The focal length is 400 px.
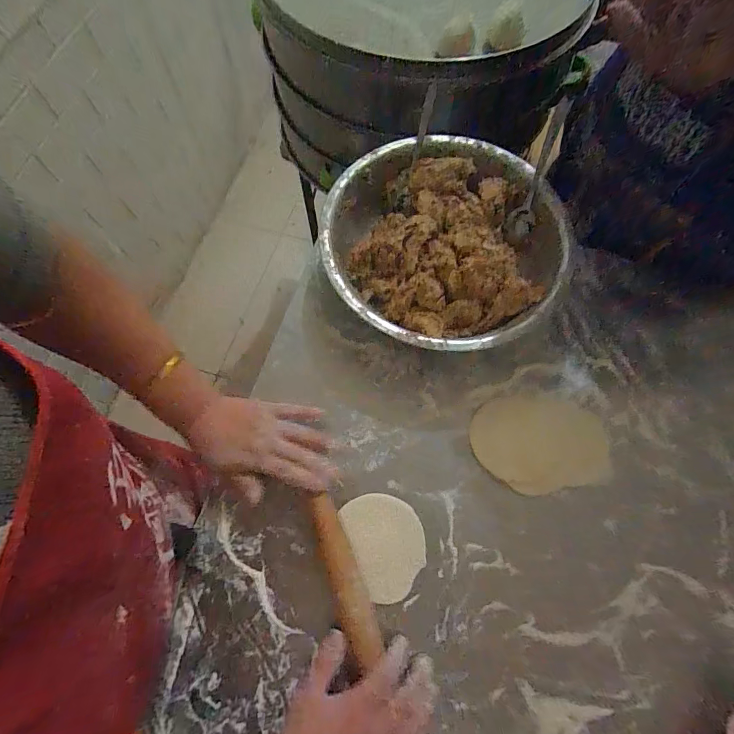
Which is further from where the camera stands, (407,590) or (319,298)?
(319,298)

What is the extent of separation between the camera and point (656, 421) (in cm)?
48.2

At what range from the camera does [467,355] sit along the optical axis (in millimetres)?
494

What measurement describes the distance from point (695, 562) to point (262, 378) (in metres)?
0.525

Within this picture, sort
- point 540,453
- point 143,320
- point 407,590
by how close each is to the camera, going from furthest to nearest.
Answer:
point 540,453 > point 407,590 > point 143,320

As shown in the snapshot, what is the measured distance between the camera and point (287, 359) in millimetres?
505

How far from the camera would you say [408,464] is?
1.500 feet

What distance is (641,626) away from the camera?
0.411 m

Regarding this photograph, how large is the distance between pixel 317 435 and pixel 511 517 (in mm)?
234

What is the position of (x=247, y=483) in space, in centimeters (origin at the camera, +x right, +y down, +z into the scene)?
(-12.4, 12.0, 41.4)

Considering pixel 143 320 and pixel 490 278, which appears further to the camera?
pixel 490 278

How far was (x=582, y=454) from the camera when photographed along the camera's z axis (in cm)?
46.7

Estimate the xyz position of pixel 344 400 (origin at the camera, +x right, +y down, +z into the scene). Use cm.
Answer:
(-2.8, 4.0, 48.9)

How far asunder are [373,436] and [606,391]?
29.3 cm

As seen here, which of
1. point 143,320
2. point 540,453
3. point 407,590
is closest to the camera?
point 143,320

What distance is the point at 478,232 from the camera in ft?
1.604

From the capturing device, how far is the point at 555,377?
495 mm

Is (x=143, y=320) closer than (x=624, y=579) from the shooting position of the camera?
Yes

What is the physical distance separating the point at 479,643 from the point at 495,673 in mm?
29

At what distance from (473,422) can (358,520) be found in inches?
6.78

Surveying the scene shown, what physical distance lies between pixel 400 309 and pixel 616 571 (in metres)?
0.371

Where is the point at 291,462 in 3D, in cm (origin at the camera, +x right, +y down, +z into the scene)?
(-7.8, 9.8, 41.4)

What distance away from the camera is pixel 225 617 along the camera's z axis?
0.406 metres
